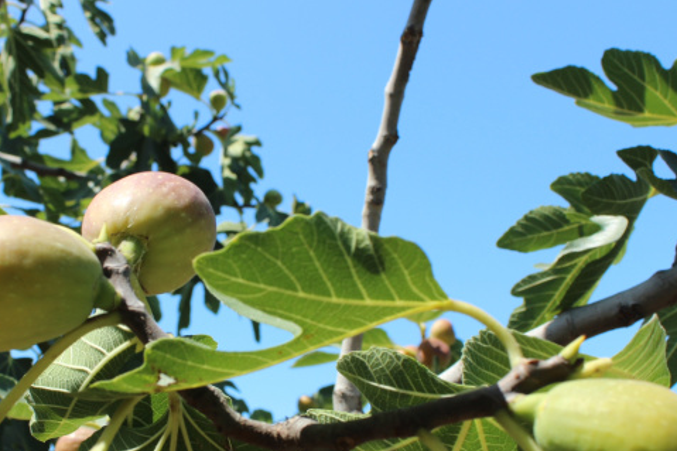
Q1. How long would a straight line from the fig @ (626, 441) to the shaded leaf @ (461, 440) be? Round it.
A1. About 9 centimetres

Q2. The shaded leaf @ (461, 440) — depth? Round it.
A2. About 30 centimetres

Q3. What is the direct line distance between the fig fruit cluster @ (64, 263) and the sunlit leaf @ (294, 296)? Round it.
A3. About 6 centimetres

